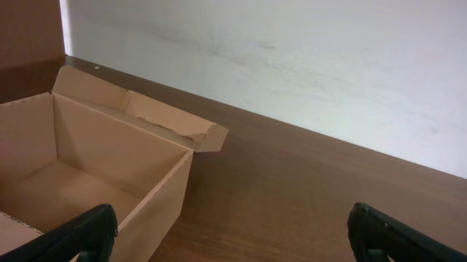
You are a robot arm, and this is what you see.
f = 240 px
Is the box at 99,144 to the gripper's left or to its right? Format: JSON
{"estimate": "left"}
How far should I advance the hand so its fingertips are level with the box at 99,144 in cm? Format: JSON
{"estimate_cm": 17.8}
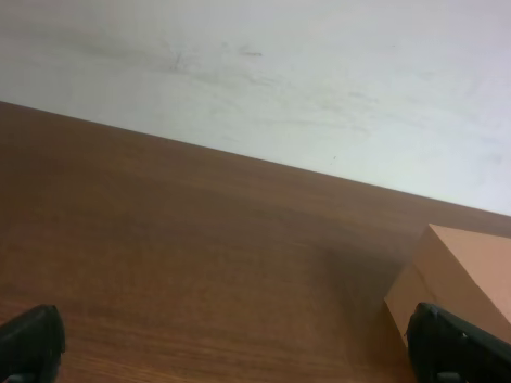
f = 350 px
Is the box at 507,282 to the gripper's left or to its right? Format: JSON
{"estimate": "right"}
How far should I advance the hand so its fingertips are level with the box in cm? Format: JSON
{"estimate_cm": 13.8}
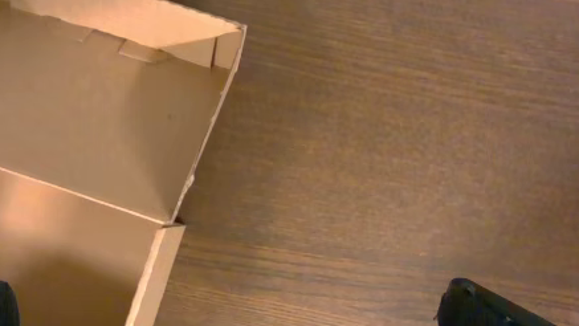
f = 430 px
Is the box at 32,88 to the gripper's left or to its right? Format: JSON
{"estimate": "left"}
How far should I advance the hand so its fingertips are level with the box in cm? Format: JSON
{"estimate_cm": 20.1}
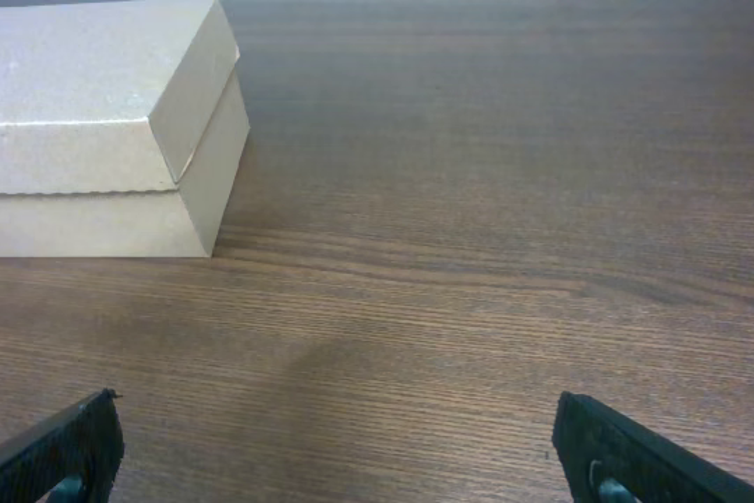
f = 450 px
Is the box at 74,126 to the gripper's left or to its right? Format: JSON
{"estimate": "left"}
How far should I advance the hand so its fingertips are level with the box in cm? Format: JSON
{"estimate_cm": 13.8}
